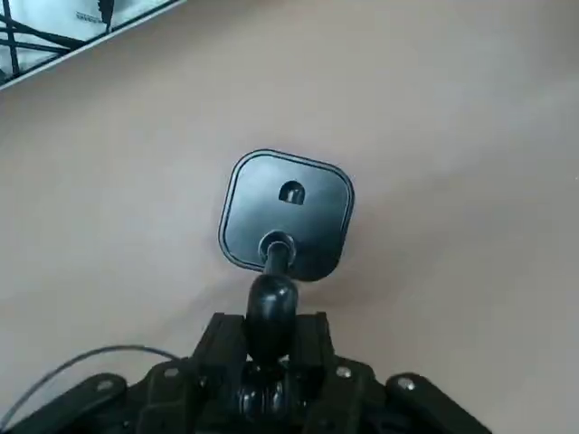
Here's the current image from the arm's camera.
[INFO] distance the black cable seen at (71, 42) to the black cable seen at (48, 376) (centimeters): 34.6
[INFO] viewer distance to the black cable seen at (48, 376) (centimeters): 36.4
